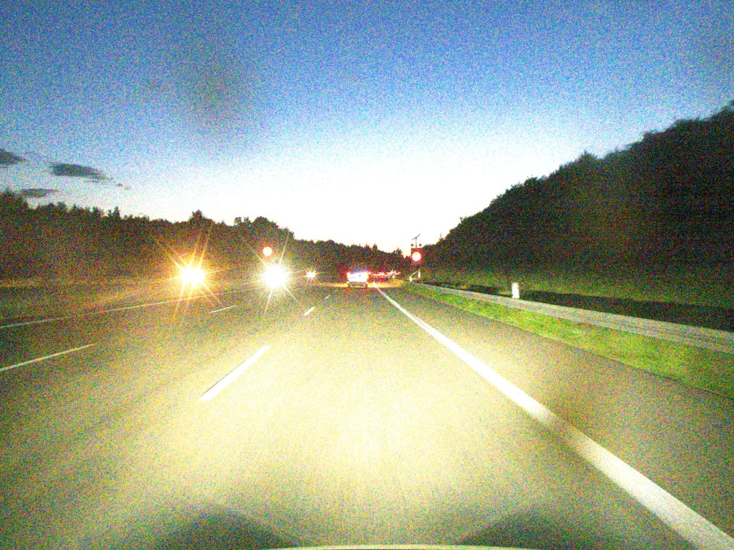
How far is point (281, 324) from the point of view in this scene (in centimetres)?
2128

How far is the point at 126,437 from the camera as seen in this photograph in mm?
6720

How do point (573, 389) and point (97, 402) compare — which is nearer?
point (97, 402)

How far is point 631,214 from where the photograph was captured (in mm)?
38561

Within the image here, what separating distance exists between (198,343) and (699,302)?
41.9 ft

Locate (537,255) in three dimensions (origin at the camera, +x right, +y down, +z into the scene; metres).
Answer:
(11.47, -1.26, 49.80)

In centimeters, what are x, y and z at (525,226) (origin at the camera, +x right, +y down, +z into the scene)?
(1503, -438, 7002)

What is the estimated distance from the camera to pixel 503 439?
22.6 feet

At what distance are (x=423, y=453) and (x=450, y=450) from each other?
280 mm

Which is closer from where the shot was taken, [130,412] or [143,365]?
[130,412]

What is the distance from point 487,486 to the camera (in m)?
5.34

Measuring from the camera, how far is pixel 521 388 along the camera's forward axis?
32.9ft

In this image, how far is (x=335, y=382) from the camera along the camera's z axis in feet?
33.7

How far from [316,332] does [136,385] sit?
9.05m

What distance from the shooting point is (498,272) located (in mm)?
52344

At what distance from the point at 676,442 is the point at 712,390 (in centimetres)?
370

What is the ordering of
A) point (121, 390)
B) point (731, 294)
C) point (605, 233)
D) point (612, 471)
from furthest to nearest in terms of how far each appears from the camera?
point (605, 233)
point (731, 294)
point (121, 390)
point (612, 471)

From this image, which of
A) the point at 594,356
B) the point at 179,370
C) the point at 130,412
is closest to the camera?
the point at 130,412

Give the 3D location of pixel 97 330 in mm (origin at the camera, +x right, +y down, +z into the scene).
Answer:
(-6659, 1317, 18386)

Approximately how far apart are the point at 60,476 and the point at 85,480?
0.95ft

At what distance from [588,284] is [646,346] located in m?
16.9

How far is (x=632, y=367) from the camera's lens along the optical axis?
12.5m

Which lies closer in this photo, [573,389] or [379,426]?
[379,426]
